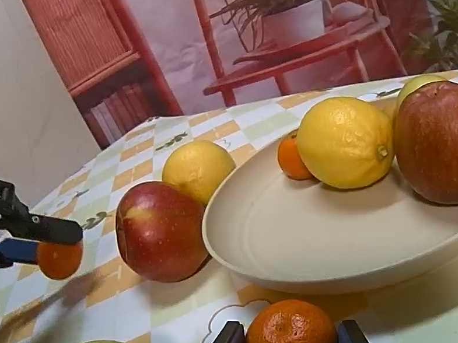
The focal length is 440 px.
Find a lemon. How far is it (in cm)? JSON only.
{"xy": [346, 150], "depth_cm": 23.2}
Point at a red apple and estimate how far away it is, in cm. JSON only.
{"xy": [451, 142], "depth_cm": 18.9}
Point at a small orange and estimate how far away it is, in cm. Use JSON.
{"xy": [62, 261], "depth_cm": 28.3}
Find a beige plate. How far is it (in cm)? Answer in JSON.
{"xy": [370, 282], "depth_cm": 17.2}
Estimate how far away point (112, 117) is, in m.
0.898
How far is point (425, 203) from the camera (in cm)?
22.8
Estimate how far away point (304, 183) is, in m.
0.298
